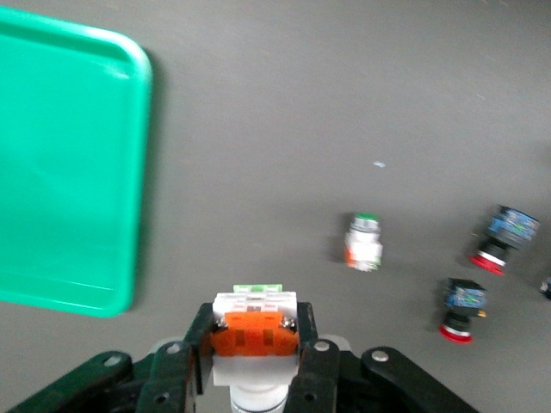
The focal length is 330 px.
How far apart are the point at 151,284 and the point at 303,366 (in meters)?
0.376

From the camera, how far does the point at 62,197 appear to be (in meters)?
0.403

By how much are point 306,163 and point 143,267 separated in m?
0.247

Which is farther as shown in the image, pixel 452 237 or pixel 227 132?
pixel 452 237

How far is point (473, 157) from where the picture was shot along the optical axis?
38.7 cm

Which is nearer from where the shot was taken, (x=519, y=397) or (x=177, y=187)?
(x=177, y=187)

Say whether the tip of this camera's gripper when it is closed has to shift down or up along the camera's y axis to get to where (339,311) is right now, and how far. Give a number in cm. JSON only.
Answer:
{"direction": "down", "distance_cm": 7.2}

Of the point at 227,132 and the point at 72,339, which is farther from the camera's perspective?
the point at 72,339

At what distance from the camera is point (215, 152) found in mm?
388

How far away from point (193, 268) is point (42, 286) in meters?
0.194

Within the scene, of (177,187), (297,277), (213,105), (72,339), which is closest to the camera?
(213,105)

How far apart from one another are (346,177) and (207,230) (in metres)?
0.181

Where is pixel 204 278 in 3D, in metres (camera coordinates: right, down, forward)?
(-0.096, 0.088, 0.433)

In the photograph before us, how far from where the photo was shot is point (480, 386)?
0.475 metres

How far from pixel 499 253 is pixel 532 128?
14.7cm

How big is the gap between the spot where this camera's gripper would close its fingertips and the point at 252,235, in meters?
0.255

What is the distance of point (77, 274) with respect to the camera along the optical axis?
0.430 metres

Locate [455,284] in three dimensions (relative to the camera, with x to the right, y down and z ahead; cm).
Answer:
(22.3, 9.4, 41.8)

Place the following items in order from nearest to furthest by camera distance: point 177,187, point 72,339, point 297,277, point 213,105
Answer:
1. point 213,105
2. point 177,187
3. point 297,277
4. point 72,339

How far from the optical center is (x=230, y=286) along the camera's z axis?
1.428ft

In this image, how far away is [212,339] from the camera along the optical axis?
0.144m

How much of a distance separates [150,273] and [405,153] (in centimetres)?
35.0

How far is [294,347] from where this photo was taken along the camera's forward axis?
5.79 inches

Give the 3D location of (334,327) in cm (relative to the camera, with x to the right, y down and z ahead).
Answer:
(7.6, 15.9, 45.1)

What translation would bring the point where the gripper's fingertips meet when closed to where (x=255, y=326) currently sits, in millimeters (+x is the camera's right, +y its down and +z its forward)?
(0, -11, -19)

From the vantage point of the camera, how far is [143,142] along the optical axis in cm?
35.9

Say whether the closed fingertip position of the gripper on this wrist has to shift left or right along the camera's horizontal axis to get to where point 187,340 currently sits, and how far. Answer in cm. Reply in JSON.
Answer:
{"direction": "left", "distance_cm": 2.4}
